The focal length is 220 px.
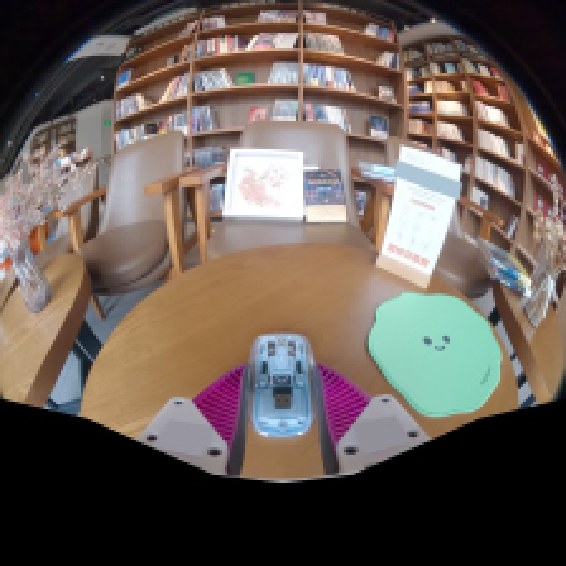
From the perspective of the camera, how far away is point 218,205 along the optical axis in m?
1.787

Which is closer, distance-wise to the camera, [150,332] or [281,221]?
[150,332]

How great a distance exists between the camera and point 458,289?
0.553 m

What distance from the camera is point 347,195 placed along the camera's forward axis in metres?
0.808

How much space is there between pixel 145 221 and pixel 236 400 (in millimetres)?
1004

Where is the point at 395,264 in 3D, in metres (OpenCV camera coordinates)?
(0.199, -0.032, 0.357)

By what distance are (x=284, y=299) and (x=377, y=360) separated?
0.145 meters

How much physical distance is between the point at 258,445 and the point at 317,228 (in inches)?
26.94

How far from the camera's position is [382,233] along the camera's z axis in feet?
2.207

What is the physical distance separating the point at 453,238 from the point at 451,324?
840 millimetres

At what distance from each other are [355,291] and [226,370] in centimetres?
21.1

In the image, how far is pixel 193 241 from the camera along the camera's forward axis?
945 millimetres

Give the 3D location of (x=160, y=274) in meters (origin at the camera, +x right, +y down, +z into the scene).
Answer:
(-0.418, -0.027, 0.671)

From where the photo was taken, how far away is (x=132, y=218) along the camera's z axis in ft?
2.703

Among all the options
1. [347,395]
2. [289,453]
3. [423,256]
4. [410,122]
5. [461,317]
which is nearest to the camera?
[347,395]

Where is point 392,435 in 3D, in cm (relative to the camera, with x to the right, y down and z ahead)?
(4.5, 6.4, 6.6)

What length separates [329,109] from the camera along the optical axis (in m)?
1.292

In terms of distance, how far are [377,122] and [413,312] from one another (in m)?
1.914

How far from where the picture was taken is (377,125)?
4.624ft

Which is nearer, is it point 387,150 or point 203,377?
point 203,377

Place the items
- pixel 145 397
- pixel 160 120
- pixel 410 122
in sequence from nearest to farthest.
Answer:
pixel 145 397, pixel 160 120, pixel 410 122

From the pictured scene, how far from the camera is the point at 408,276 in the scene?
34.2cm

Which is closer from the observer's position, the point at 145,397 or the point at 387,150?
the point at 145,397
